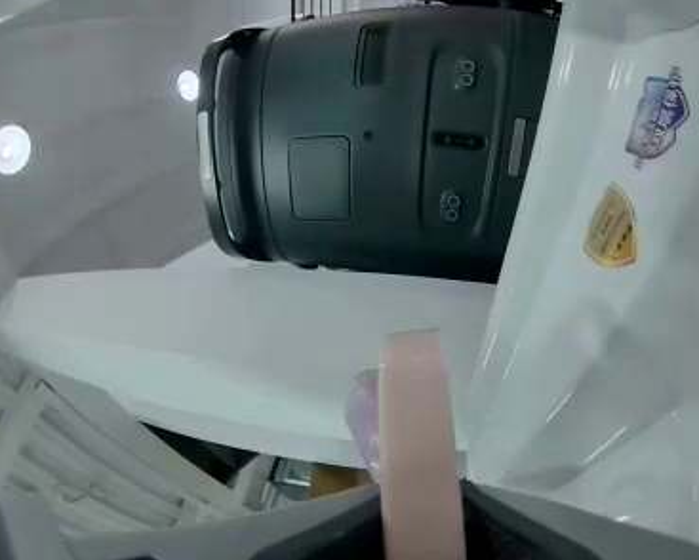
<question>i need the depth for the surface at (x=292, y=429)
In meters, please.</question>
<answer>0.506 m or so.</answer>
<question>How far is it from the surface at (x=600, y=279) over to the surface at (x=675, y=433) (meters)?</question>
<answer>The distance is about 0.100 m.</answer>
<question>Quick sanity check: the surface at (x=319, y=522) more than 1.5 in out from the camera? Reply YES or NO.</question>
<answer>YES</answer>
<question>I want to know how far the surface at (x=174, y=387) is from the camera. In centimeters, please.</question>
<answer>It's roughly 52.7 cm from the lens.</answer>
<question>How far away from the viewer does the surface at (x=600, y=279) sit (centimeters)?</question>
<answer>That's 11.0 cm.</answer>
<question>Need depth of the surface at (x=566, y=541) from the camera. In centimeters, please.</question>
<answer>Estimated at 3.6 cm.</answer>
